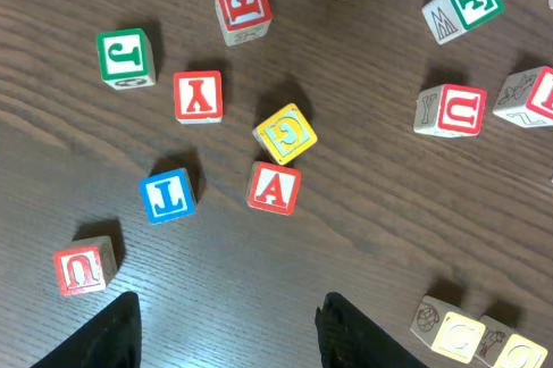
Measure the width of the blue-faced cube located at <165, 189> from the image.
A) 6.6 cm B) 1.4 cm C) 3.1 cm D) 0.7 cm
C
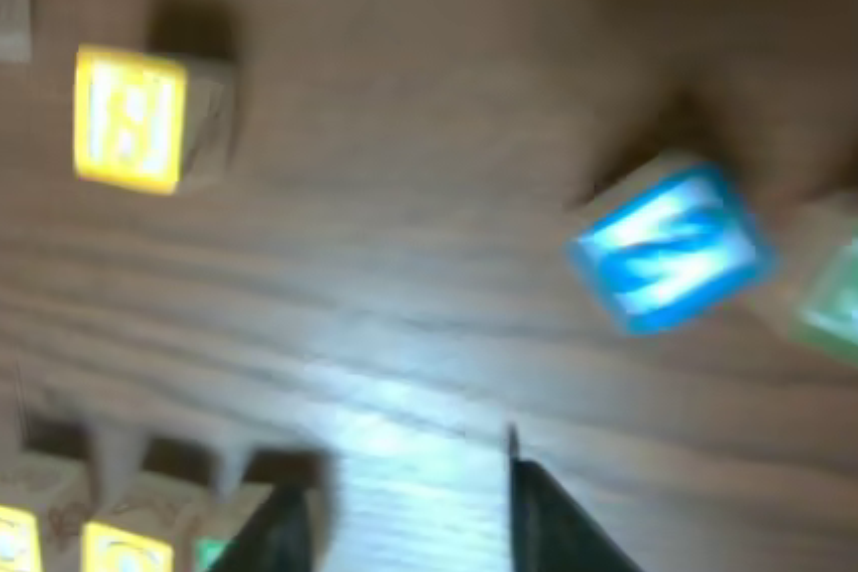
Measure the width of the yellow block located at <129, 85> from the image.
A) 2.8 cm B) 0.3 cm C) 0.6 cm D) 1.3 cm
A
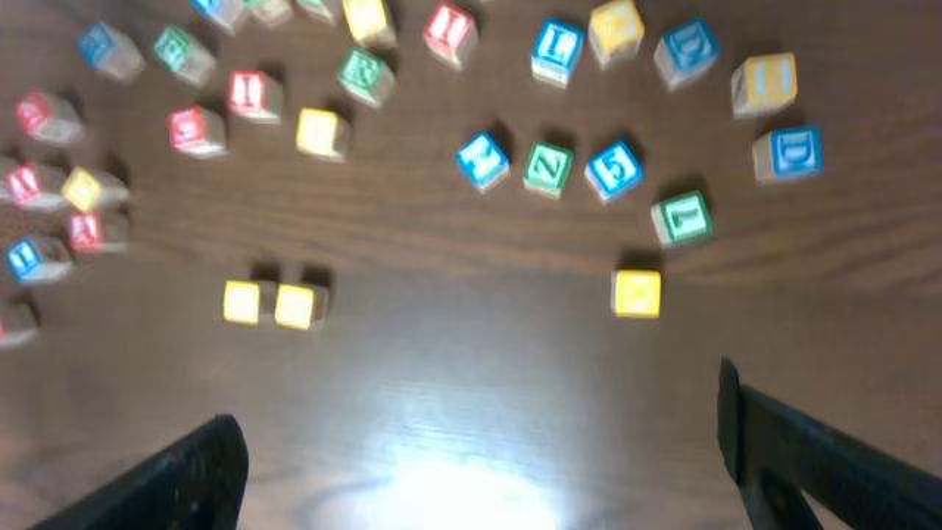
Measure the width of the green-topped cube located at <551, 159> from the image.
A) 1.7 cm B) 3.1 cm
B
